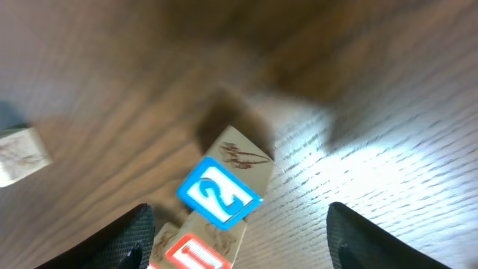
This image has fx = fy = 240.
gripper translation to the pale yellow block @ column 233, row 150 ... 2 millimetres to the left / 18 millimetres up / 25 millimetres forward
